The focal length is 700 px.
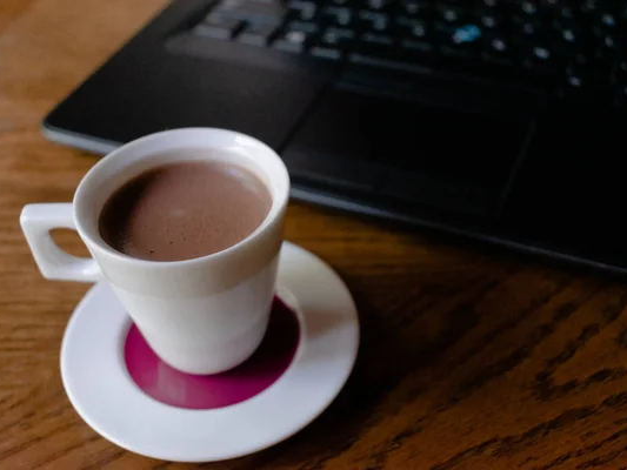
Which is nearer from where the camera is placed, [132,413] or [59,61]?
[132,413]

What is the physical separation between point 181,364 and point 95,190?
0.32ft

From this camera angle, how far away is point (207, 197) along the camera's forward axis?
0.36 m

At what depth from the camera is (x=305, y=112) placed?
0.51 m

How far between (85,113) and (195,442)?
0.94 feet

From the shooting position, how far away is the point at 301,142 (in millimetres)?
483

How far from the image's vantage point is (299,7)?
1.97ft

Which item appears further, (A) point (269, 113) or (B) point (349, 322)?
(A) point (269, 113)

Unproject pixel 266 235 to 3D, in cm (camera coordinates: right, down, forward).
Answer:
(-2, 0, 32)

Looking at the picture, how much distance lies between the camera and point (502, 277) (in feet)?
1.39

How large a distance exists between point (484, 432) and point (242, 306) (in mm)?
133

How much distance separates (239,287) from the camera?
325 mm

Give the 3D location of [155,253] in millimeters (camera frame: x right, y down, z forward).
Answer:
(-74, 9, 333)

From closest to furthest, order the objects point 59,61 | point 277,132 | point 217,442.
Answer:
point 217,442, point 277,132, point 59,61

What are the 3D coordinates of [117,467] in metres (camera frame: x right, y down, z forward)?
(-0.09, 0.11, 0.34)

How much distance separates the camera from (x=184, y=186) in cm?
37

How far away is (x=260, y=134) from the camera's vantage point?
0.49m

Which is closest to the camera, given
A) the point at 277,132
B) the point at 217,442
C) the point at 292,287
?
the point at 217,442

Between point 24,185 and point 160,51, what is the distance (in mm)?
160

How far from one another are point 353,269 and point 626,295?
16cm

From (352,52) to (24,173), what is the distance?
0.87 ft

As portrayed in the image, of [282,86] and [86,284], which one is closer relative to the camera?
[86,284]

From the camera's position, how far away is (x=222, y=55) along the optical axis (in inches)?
22.2
